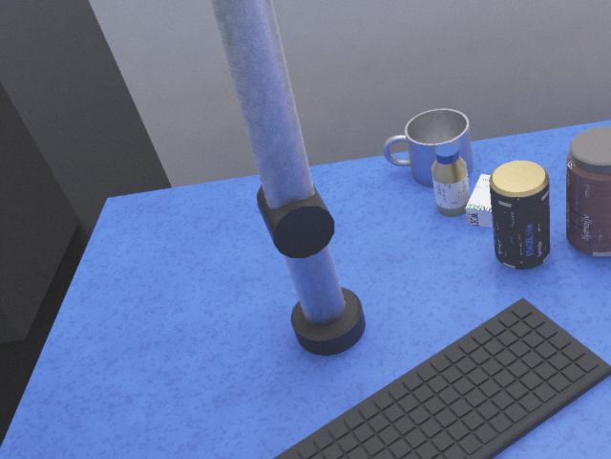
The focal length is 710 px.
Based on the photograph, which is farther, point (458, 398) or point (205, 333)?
point (205, 333)

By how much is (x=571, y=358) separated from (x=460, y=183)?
0.28m

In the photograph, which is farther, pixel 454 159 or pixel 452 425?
pixel 454 159

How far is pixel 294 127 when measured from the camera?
2.182 feet

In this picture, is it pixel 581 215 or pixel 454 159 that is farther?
pixel 454 159

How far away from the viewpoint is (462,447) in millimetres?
690

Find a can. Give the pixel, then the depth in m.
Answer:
(520,214), 0.804 m

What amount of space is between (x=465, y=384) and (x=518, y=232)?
0.20 metres

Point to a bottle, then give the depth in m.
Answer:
(450, 181), 0.926 m

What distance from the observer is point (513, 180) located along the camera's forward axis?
0.81 meters

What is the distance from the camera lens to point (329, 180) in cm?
109.3

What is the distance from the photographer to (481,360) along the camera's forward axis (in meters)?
0.76

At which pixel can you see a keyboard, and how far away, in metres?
(466, 395), 0.732 metres

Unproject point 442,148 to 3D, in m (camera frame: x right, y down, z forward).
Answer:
(0.178, -0.105, 0.924)

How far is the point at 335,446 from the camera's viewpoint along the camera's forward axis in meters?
0.72

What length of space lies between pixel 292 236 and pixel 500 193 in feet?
0.82

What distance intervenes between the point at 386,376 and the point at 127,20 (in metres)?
0.83

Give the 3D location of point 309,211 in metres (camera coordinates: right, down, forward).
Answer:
(0.004, -0.018, 0.705)

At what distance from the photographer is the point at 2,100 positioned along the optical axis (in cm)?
203.0

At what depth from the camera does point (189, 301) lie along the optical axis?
96.1 centimetres

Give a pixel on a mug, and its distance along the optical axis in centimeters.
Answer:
[431, 132], 105.6 centimeters
